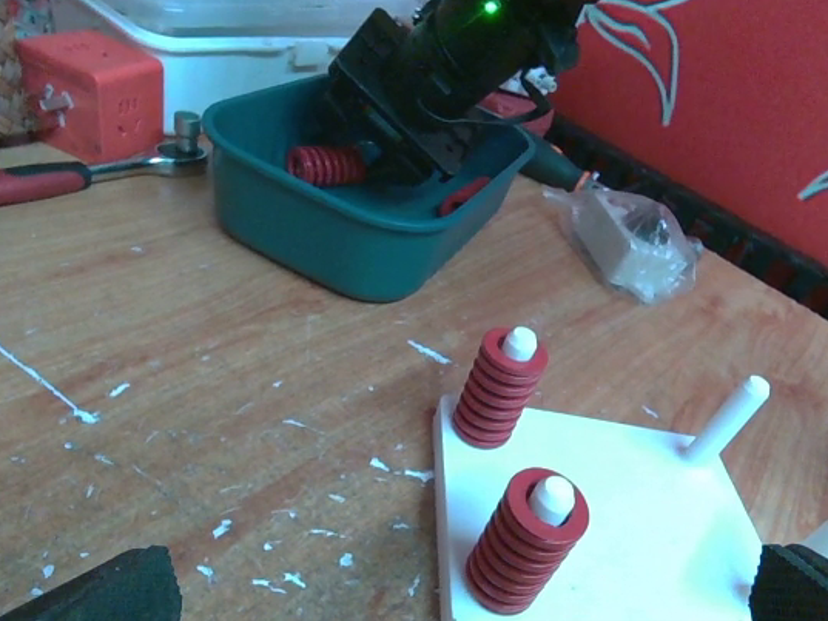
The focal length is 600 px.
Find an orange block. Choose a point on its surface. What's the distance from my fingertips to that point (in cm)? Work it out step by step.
Where the fingertips would meet: at (463, 574), depth ≈ 9.5 cm
Orange block: at (97, 85), depth ≈ 35.2 cm
Ahead = object depth - fingertip depth = 35.2 - 9.5 = 25.7 cm
Right of the fingertips ≈ -21.5 cm
Down from the fingertips ≈ -19.8 cm
Distance = sqrt(ahead^2 + right^2 + down^2) = sqrt(25.7^2 + (-21.5)^2 + (-19.8)^2) = 38.9 cm
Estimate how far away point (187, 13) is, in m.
0.39
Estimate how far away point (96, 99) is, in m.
0.36
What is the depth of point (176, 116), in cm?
39.2
